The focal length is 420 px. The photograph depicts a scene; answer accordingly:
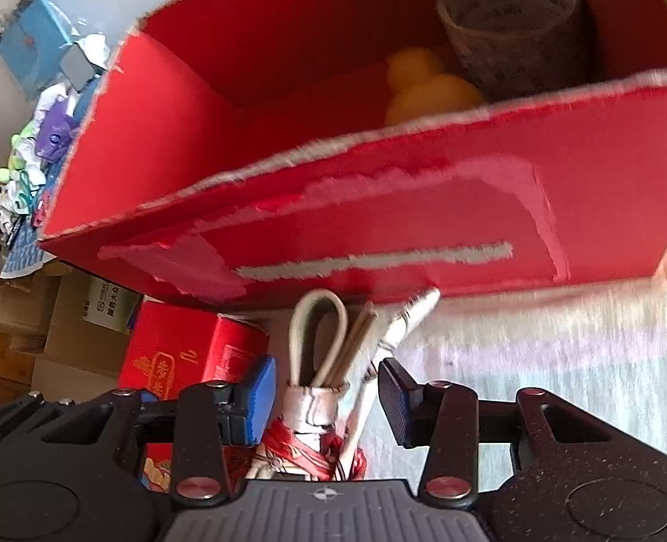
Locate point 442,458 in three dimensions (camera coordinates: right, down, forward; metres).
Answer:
(0.018, 0.032, 0.065)

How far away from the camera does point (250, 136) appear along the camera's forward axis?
338 mm

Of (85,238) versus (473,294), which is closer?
(85,238)

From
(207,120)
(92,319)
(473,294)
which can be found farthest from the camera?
(92,319)

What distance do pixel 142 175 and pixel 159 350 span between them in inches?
4.68

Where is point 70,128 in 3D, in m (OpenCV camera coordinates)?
(-0.499, -0.268, 0.661)

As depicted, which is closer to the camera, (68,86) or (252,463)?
(252,463)

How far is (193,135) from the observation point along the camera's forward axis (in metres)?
0.309

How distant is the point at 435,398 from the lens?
9.4 cm

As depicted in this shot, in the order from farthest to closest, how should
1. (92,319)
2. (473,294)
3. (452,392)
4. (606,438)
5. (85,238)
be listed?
1. (92,319)
2. (473,294)
3. (85,238)
4. (452,392)
5. (606,438)

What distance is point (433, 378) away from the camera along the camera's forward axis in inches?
7.78

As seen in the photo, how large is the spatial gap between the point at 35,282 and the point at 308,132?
1.126 meters

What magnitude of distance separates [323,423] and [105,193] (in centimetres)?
18.9

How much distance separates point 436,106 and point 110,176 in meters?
0.199

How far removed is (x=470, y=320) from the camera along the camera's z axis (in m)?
0.197

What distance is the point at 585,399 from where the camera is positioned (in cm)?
15.8

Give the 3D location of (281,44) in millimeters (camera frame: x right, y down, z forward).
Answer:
(-38, -168, 284)

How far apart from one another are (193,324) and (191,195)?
121 millimetres

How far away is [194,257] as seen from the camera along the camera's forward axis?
0.583 ft

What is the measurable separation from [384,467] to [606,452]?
0.151 meters

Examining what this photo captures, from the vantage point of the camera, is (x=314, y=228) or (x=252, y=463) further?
(x=252, y=463)

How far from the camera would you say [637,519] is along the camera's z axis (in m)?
0.042

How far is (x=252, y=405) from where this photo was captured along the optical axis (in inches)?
3.85
